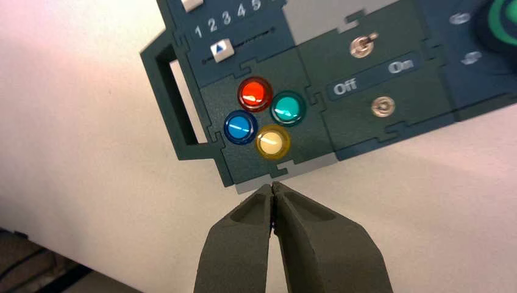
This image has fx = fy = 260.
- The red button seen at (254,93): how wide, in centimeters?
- For the red button seen at (254,93), the width is 3.2 centimeters.
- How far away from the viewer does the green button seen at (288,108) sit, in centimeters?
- The range from the camera to the green button seen at (288,108) is 22.7 centimeters.
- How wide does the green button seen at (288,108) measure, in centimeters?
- Side to side, the width of the green button seen at (288,108) is about 3.1 centimeters.
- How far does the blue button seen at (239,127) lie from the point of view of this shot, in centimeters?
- Measured from the camera, the blue button seen at (239,127) is 23.7 centimeters away.
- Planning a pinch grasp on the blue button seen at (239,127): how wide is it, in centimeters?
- A grasp on the blue button seen at (239,127) requires a jaw opening of about 3.1 centimeters.
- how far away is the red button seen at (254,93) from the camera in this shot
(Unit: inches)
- From the lens, the red button seen at (254,93) is about 9.1 inches away.
